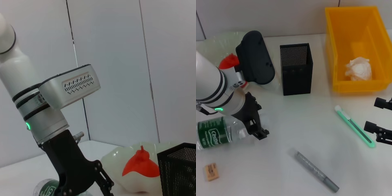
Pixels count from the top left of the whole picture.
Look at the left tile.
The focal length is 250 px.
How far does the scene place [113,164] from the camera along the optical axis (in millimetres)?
595

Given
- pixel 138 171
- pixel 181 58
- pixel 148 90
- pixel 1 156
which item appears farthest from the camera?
pixel 1 156

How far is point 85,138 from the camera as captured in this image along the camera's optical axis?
1.048 m

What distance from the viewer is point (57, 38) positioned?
3.242ft

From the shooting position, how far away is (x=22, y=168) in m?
0.815

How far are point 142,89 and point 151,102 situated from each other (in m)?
0.050

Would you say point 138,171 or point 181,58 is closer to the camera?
point 138,171

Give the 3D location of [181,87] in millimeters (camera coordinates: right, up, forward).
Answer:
(209, 26, 619)

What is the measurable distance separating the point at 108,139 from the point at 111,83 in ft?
0.729

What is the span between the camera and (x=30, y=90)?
15.11 inches

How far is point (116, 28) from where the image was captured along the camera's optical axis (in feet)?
2.581

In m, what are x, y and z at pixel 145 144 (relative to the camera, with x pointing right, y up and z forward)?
(0.125, -0.123, 0.654)

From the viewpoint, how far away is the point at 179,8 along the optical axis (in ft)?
1.917

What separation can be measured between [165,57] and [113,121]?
13.05 inches

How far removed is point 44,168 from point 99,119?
0.289 meters

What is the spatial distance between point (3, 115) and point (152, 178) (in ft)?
2.003

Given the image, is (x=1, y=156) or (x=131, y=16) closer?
(x=131, y=16)

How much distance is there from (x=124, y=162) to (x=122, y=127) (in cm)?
24.6

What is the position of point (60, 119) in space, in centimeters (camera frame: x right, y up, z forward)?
(-5.8, -3.3, 38.5)

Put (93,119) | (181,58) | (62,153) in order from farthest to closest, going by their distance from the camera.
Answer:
(93,119) > (181,58) > (62,153)

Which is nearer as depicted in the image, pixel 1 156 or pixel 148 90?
pixel 148 90

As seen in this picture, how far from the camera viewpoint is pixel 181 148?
0.422 meters

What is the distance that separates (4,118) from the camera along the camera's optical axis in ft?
2.888
